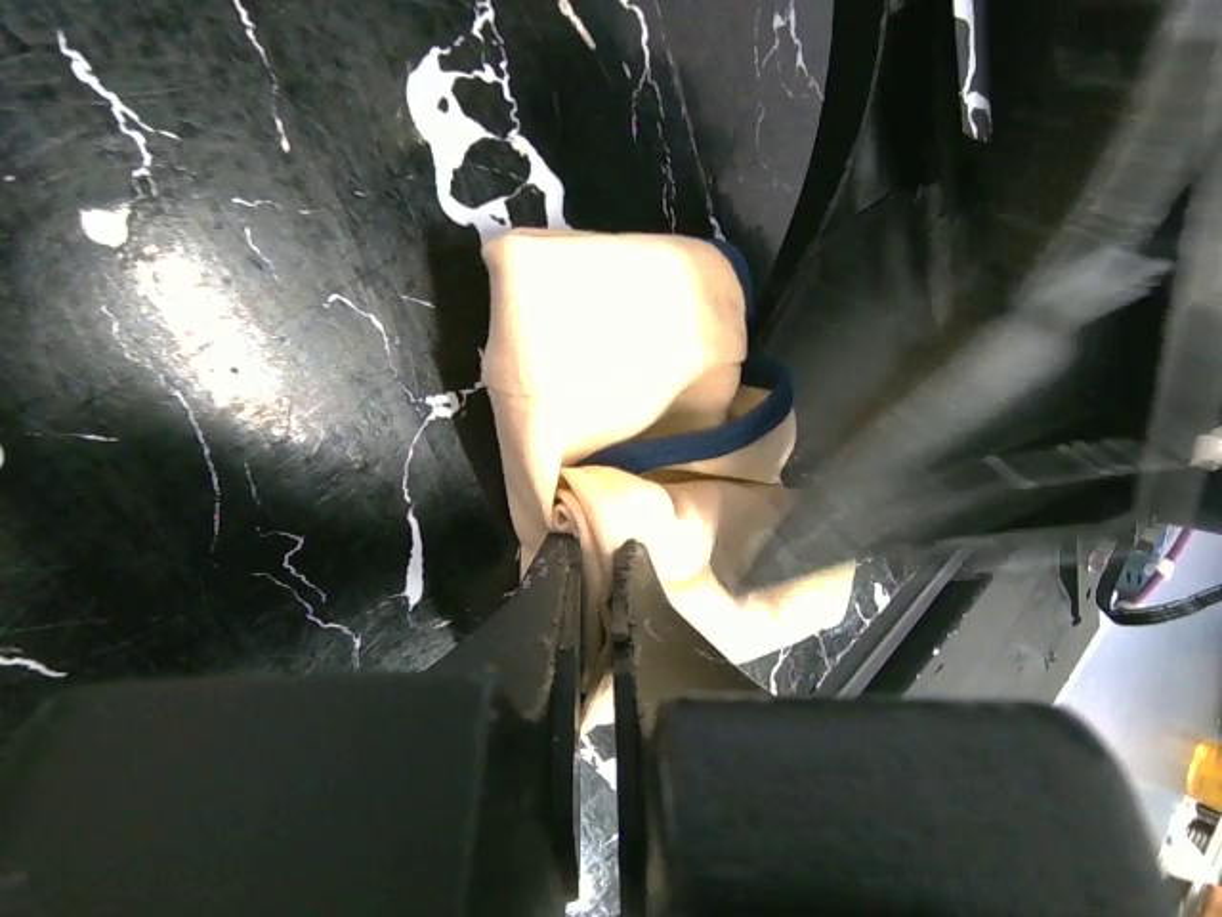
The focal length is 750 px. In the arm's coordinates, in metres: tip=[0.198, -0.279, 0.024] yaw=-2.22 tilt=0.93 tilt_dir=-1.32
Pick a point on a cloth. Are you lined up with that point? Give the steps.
Cloth: pixel (625, 400)
Going straight down, the gripper lands at: (557, 543)
Error right in the picture: about 0.000 m
Error up in the picture: about 0.033 m
Picture right, in the arm's axes = (cos(yaw), sin(yaw)) = (cos(-2.22), sin(-2.22)) = (-0.605, -0.797)
Picture up, in the arm's axes = (-sin(yaw), cos(yaw)) = (0.797, -0.605)
Move = error right * picture right + error up * picture up = 0.000 * (-0.605, -0.797) + 0.033 * (0.797, -0.605) = (0.026, -0.020) m
Target = tip + move = (0.198, -0.279) + (0.026, -0.020) = (0.224, -0.299) m
Length of the move = sqrt(0.026^2 + (-0.020)^2) = 0.033 m
Lined up (within 0.02 m)? 0.033 >= 0.02, so no
